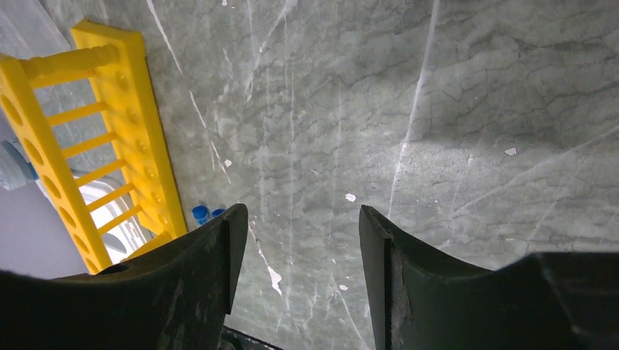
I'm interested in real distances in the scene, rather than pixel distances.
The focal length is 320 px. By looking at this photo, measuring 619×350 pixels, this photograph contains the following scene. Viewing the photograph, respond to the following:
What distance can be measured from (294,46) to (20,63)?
16.9 centimetres

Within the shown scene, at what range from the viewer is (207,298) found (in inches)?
3.83

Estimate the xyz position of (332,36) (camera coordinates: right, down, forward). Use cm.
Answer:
(0.9, -7.2, 16.6)

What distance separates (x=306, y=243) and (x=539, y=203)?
165 mm

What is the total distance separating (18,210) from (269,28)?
63.9cm

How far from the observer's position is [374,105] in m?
0.173

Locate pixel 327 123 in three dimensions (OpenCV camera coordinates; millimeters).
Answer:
(7, -31, 195)

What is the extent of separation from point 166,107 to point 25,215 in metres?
0.504

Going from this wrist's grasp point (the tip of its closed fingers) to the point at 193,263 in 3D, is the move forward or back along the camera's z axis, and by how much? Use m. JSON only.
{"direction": "back", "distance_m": 0.063}

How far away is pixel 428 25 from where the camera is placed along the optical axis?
0.141m

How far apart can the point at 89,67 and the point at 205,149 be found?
101 mm

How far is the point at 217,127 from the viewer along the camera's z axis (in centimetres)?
25.0

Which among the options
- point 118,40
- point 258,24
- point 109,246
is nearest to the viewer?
point 258,24

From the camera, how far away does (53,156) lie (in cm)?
22.0

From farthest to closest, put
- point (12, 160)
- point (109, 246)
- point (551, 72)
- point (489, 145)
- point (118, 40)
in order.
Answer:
point (109, 246) > point (12, 160) > point (118, 40) > point (489, 145) > point (551, 72)

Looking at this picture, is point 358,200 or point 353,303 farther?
point 353,303

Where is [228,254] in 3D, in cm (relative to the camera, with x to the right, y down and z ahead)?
(-3.3, 3.1, 12.2)

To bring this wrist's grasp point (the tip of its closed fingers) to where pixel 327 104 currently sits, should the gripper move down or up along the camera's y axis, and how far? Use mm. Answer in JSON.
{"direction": "up", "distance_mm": 60}

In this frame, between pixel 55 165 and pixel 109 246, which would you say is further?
pixel 109 246

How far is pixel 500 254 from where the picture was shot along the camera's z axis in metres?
0.176

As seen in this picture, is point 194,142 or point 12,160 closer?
point 194,142

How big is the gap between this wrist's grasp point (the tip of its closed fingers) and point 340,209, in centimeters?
7.8

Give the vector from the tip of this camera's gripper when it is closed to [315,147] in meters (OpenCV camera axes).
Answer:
(0.006, -0.036, 0.059)

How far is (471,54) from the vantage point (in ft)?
0.452

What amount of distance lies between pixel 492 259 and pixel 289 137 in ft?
0.474

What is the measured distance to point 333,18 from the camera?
16.1 centimetres

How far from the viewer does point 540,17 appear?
0.394 ft
